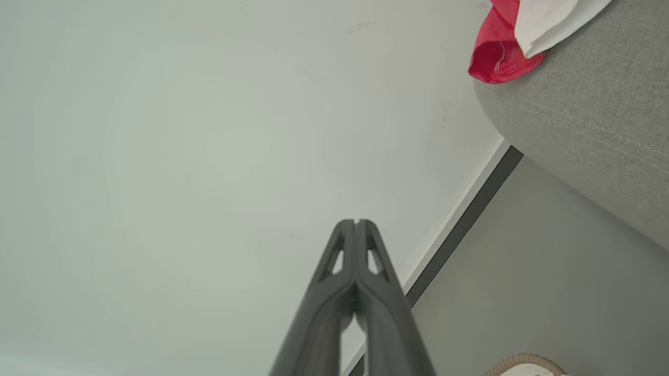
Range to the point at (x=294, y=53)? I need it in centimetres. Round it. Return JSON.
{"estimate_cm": 60}

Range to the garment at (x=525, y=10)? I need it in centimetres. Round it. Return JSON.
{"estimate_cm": 26}

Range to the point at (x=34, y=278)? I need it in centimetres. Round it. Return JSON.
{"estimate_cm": 76}

